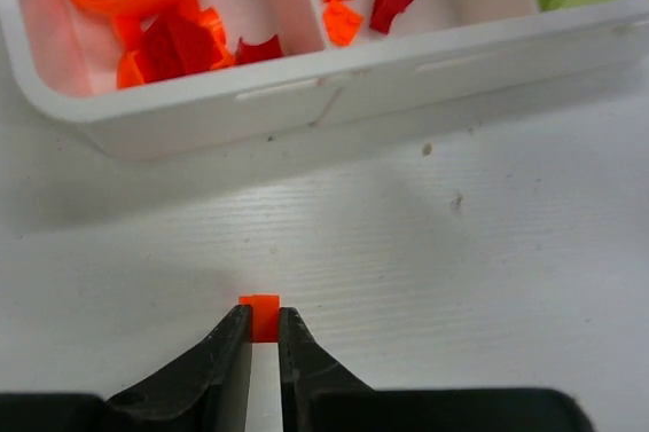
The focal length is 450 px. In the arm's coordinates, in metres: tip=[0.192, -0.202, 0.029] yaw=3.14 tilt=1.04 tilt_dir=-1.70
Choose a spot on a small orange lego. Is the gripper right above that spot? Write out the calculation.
Small orange lego: pixel (259, 312)
Spot straight below the gripper: (271, 316)
Offset right in the picture ~ -0.004 m
Offset up in the picture ~ 0.001 m
Picture right, in the arm's axes = (cos(yaw), sin(yaw)) = (cos(3.14), sin(3.14)) = (-1.000, 0.002)
Picture up, in the arm's axes = (-sin(yaw), cos(yaw)) = (-0.002, -1.000)
Move = offset right * picture right + offset up * picture up = -0.004 * (-1.000, 0.002) + 0.001 * (-0.002, -1.000) = (0.004, -0.001) m
Goal = tip + move = (0.192, -0.202) + (0.004, -0.001) = (0.196, -0.203) m
Distance to move = sqrt(0.004**2 + (-0.001)**2) = 0.004 m
Lined up (within 0.02 m)? 0.004 < 0.02, so yes
